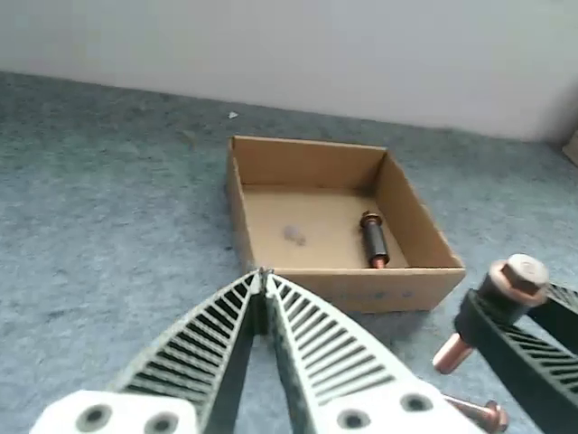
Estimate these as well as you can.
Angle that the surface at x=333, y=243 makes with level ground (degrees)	1 deg
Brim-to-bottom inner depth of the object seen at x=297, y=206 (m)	0.051 m
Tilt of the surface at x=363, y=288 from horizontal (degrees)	88 deg
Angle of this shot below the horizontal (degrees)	42 deg
